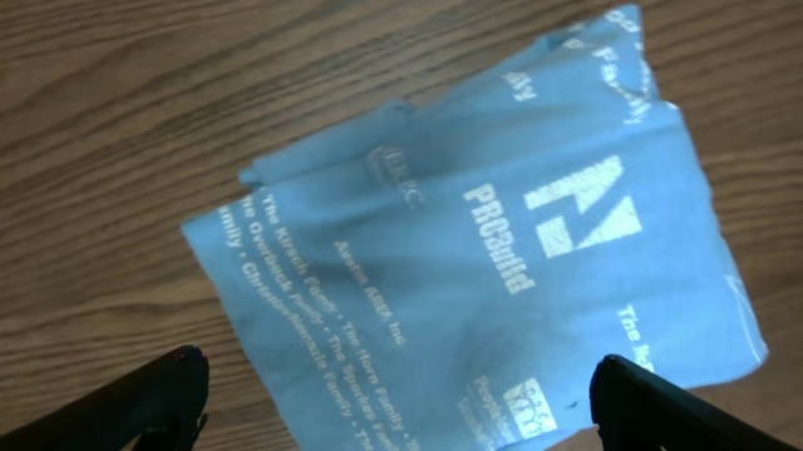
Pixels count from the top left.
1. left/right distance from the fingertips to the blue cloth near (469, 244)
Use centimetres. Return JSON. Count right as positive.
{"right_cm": 2.9}
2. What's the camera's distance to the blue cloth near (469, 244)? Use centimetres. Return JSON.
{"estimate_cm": 17.2}
